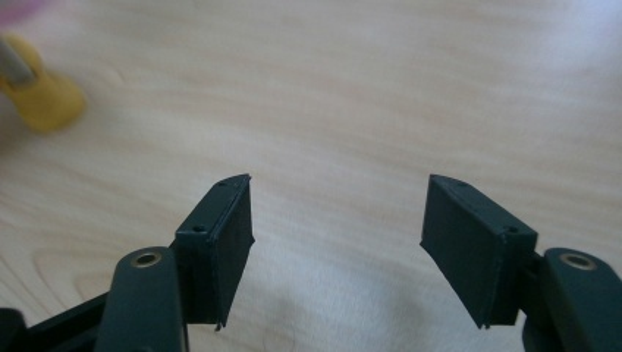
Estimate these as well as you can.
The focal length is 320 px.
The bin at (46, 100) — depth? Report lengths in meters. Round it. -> It's roughly 0.19 m from the lens.
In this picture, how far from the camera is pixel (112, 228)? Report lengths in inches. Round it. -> Roughly 6 in from the viewpoint.
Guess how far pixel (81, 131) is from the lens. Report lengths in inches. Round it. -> Somewhere near 8 in.
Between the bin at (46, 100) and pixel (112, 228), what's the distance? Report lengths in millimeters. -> Around 97 mm.
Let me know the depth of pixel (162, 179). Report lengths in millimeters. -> Maybe 171 mm.
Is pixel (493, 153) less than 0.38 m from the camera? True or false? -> True
